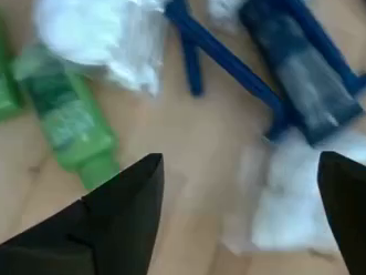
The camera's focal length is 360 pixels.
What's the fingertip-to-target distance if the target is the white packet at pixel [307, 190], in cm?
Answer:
11.1
